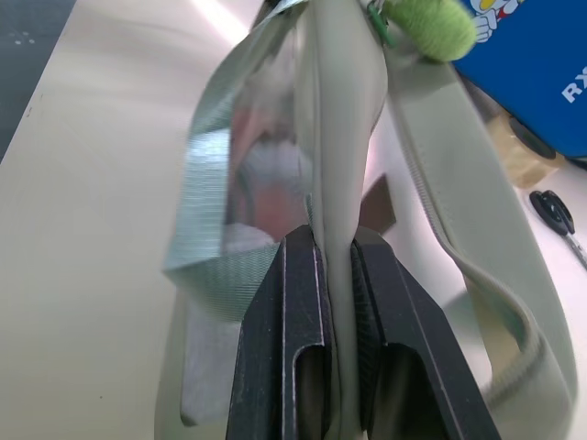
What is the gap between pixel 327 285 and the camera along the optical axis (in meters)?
0.074

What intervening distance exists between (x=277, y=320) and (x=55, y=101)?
10.77 inches

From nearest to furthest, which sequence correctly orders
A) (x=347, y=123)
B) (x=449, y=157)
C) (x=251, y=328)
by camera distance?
(x=251, y=328)
(x=347, y=123)
(x=449, y=157)

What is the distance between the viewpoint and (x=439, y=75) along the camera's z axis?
147 millimetres

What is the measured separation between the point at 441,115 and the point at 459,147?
1.7cm

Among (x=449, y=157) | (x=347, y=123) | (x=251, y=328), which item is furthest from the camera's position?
(x=449, y=157)

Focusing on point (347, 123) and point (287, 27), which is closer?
point (347, 123)

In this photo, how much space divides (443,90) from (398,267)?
0.103 m

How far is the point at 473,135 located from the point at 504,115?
414 millimetres

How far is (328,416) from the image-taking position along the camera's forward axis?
64mm

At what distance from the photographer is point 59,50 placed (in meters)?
0.283

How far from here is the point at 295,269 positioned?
0.069 meters

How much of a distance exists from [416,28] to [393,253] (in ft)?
0.374

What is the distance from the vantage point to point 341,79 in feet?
0.320

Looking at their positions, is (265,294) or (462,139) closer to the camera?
(265,294)

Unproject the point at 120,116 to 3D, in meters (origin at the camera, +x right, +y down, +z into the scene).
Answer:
(-0.125, -0.078, 0.271)

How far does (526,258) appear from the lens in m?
0.104

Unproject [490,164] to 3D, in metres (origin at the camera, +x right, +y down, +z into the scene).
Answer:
(0.068, -0.019, 0.122)

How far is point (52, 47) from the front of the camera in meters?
0.285

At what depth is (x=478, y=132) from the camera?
0.129 m

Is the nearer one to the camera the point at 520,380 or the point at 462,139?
the point at 520,380

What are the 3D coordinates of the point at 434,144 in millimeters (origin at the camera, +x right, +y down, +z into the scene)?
(53, -28, 131)
